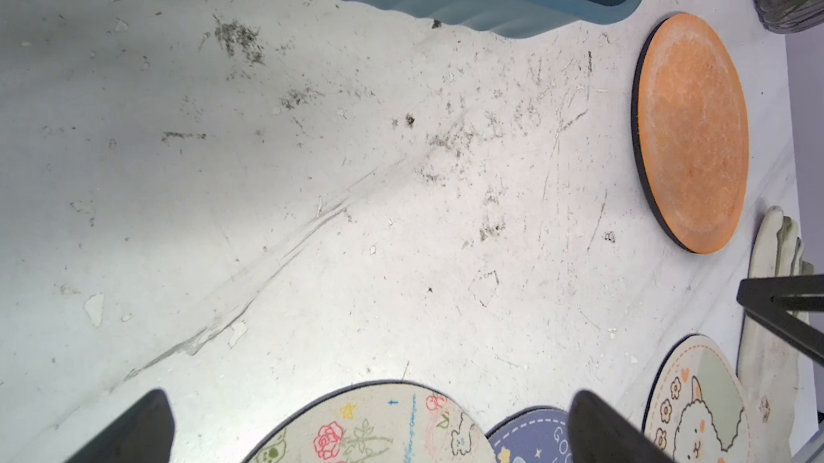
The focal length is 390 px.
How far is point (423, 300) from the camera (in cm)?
22.2
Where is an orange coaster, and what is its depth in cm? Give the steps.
Position in the image: (686, 105)
Edges: (679, 14), (702, 253)
Apparent size = sqrt((702 - 679)^2 + (253 - 14)^2) = 240 px
Real size ≈ 21.1 cm
Distance from the camera = focal length * real size / apparent size = 390 * 21.1 / 240 = 34.3 cm
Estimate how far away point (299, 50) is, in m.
0.195
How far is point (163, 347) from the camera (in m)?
0.160
